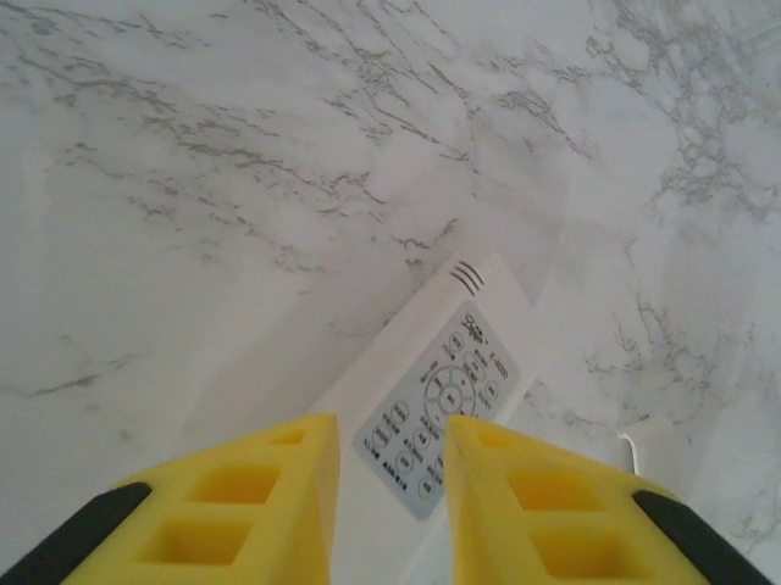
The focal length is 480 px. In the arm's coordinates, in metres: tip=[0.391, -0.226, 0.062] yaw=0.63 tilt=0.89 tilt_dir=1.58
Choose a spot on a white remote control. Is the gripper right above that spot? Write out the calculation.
White remote control: at (461, 350)
Going straight down, the gripper lands at: (291, 416)
Error right in the image ≈ 0.049 m
Error up in the image ≈ 0.020 m
Image right, in the arm's axes = (cos(yaw), sin(yaw)) = (cos(0.63), sin(0.63)) = (0.808, 0.589)
Image up, in the arm's axes = (-sin(yaw), cos(yaw)) = (-0.589, 0.808)
Move = error right * image right + error up * image up = 0.049 * (0.808, 0.589) + 0.020 * (-0.589, 0.808) = (0.028, 0.045) m
Goal = tip + move = (0.391, -0.226) + (0.028, 0.045) = (0.419, -0.181) m
Length of the move = sqrt(0.028^2 + 0.045^2) = 0.053 m
Lined up (within 0.02 m)? 0.053 >= 0.02, so no
